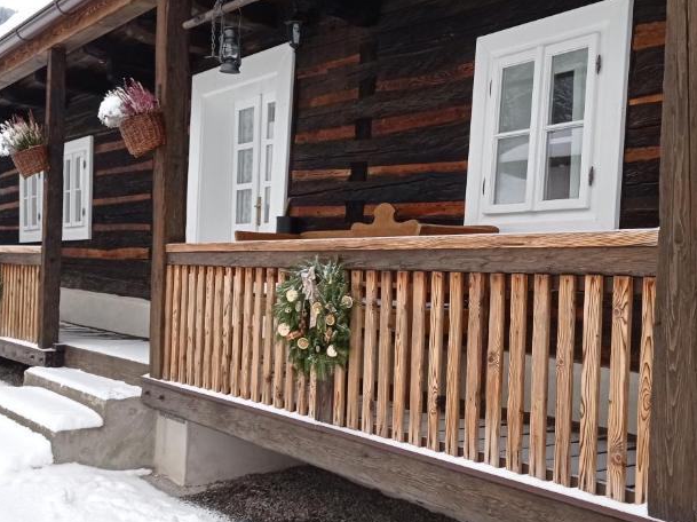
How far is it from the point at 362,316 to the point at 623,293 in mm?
1431

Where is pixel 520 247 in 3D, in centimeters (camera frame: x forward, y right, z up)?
(313, 64, 5)

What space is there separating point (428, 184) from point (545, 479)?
276cm

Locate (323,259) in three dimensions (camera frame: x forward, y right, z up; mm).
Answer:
(4120, -123, 8)

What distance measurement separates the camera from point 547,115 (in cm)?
463

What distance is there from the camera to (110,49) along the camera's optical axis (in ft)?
24.5

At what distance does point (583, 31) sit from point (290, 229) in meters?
2.83

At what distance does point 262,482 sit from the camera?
5.59 meters

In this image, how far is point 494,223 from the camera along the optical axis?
16.1ft

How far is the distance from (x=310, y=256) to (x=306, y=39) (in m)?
2.91

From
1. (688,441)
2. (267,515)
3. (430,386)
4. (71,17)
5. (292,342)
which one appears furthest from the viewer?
(71,17)

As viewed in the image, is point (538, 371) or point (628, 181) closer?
point (538, 371)

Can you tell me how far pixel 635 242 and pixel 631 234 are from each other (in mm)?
39

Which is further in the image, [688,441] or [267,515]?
[267,515]

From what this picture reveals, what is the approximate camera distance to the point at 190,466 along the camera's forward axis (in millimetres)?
5397

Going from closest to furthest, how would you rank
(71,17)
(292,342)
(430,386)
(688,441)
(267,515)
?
(688,441)
(430,386)
(292,342)
(267,515)
(71,17)

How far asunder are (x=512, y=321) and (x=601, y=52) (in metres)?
1.93

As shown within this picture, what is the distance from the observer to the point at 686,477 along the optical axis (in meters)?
2.52

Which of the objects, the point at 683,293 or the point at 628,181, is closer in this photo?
the point at 683,293

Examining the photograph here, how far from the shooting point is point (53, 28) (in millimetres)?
6800

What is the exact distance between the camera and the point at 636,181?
13.9 ft

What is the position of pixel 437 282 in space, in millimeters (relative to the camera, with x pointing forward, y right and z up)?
(3485, 372, -88)

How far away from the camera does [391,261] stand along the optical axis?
3738 mm
